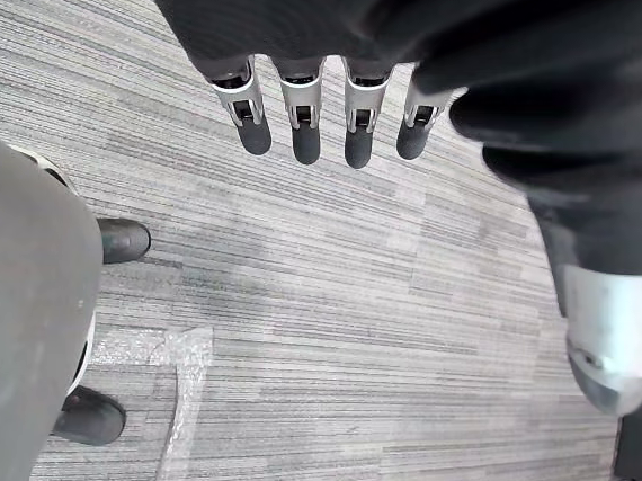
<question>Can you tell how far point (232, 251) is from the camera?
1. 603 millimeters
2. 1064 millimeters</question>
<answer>1. 603 millimeters</answer>
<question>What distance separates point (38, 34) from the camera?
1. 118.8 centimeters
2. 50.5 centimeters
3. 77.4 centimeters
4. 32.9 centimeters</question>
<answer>2. 50.5 centimeters</answer>
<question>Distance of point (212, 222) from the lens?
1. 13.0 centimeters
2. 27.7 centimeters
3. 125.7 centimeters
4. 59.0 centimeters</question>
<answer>4. 59.0 centimeters</answer>
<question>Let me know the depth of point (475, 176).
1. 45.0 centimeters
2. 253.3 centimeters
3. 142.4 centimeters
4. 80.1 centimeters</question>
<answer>4. 80.1 centimeters</answer>
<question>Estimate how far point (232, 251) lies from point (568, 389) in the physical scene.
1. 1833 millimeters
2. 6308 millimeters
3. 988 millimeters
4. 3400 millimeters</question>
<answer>3. 988 millimeters</answer>
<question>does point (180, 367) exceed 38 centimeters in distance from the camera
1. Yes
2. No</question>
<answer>1. Yes</answer>
